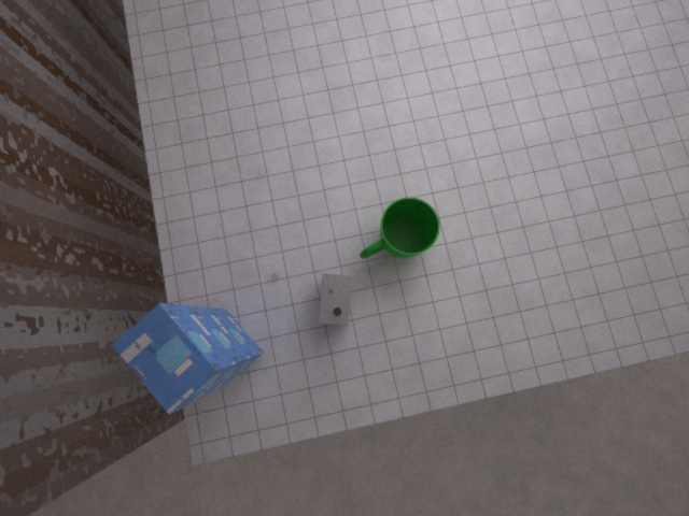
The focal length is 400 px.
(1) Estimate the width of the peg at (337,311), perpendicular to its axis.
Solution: 0.013 meters
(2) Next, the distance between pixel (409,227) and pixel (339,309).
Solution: 0.194 meters
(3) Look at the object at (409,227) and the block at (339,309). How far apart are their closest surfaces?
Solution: 0.032 meters
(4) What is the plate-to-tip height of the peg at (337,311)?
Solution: 0.006 meters
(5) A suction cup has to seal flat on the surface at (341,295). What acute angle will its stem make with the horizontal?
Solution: 90 degrees
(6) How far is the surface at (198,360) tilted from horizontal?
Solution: 1 degree
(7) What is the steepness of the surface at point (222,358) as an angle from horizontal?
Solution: 90 degrees
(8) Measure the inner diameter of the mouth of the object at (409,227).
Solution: 0.083 meters
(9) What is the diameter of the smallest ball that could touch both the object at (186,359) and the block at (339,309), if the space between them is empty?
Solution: 0.102 meters
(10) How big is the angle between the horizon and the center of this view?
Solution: 81 degrees
